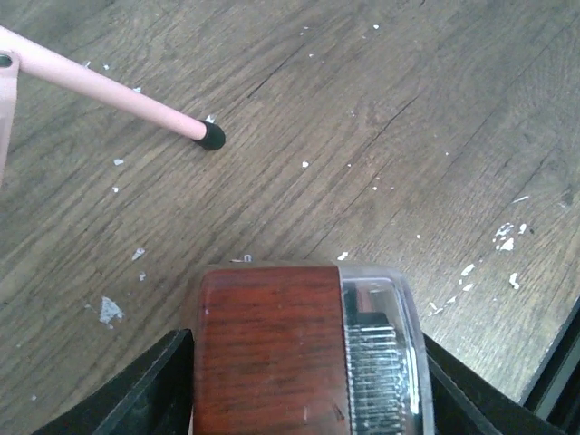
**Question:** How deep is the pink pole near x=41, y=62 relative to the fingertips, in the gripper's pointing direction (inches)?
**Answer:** Around 3.4 inches

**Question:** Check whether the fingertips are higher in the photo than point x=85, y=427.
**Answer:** Yes

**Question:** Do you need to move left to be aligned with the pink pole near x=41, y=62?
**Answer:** Yes

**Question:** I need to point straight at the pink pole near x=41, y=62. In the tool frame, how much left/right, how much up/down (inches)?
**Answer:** Left 4.1 inches, up 2.7 inches

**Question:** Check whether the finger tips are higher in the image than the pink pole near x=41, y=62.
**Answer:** No

